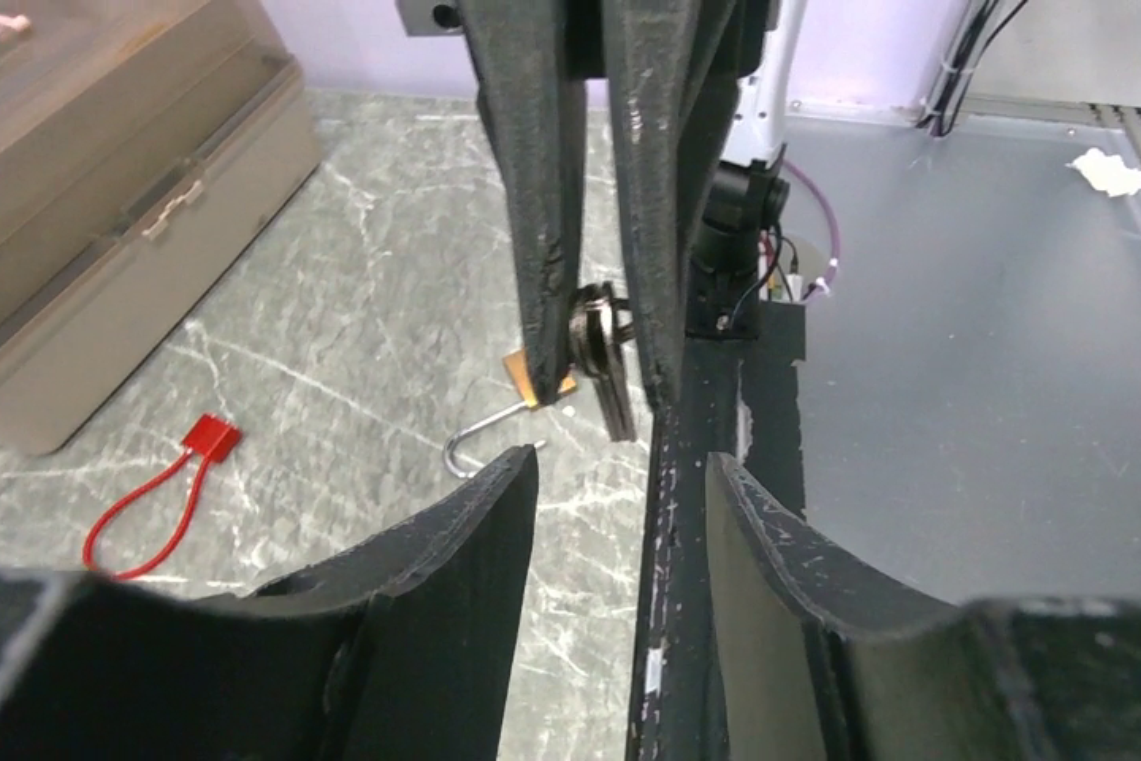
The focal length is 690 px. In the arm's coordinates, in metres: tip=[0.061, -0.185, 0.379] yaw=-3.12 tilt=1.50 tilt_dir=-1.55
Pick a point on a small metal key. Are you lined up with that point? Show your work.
Small metal key: pixel (598, 336)
Going straight down, the gripper lands at: (621, 465)
Error right in the image ≈ -0.003 m
Error up in the image ≈ -0.004 m
Image right, in the arm's axes = (cos(yaw), sin(yaw)) = (cos(-3.12), sin(-3.12)) = (-1.000, -0.022)
Image up, in the arm's axes = (-sin(yaw), cos(yaw)) = (0.022, -1.000)
Move = error right × image right + error up × image up = -0.003 × (-1.000, -0.022) + (-0.004) × (0.022, -1.000) = (0.003, 0.004) m
Goal = tip + move = (0.061, -0.185) + (0.003, 0.004) = (0.064, -0.181) m
Length of the move = √(0.003² + 0.004²) = 0.005 m
Lined up (within 0.02 m)? 0.005 < 0.02, so yes
